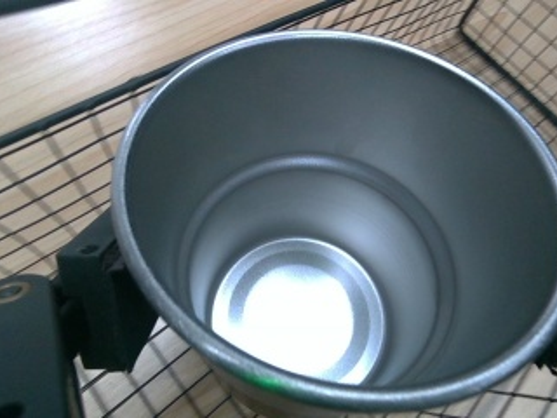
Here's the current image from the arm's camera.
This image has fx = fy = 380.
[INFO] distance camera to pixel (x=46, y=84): 20 centimeters
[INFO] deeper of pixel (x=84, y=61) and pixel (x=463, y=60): pixel (x=463, y=60)
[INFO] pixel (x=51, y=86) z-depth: 20 centimeters
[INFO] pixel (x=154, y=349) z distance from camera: 16 centimeters
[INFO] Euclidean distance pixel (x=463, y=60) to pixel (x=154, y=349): 26 centimeters
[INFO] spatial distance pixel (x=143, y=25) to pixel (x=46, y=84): 7 centimeters
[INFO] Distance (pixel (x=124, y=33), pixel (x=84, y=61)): 3 centimeters
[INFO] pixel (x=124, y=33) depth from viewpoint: 23 centimeters
